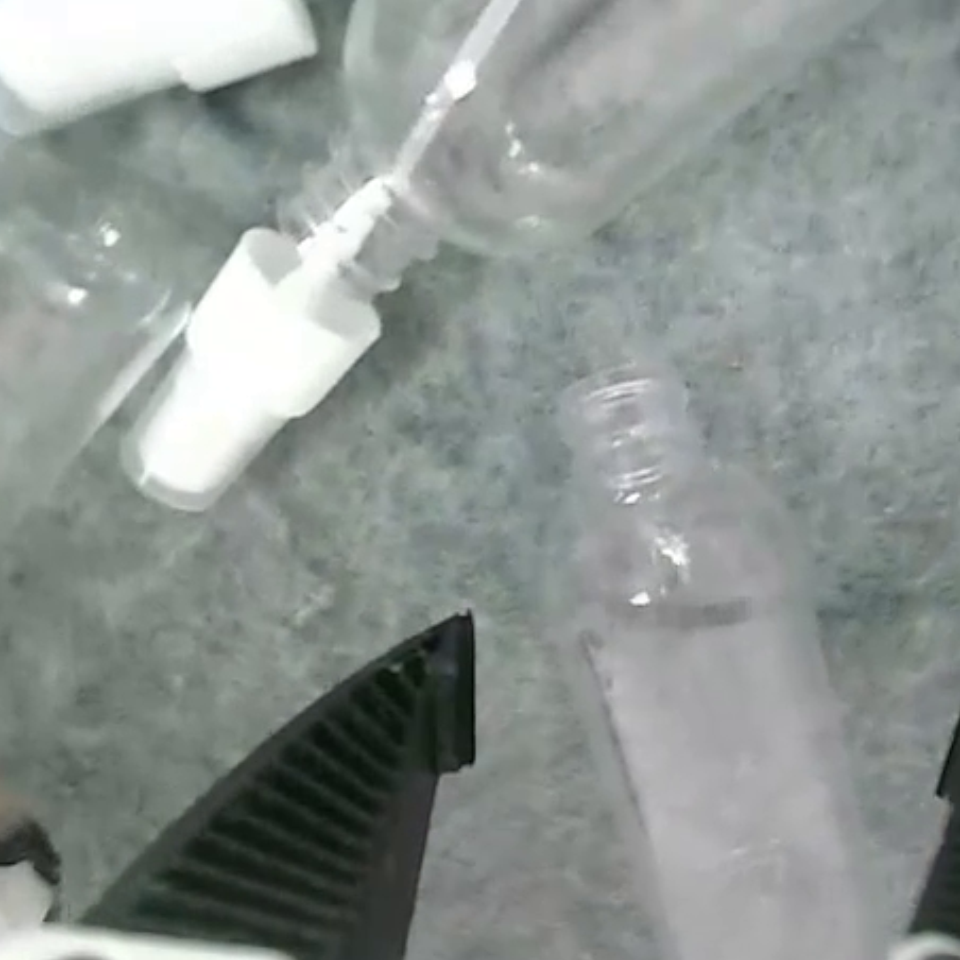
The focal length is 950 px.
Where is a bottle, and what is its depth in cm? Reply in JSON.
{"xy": [697, 676], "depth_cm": 18.4}
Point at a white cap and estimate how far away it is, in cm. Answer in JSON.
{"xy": [45, 56], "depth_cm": 12.2}
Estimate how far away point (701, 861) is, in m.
0.203
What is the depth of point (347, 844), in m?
0.094
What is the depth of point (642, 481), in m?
0.167
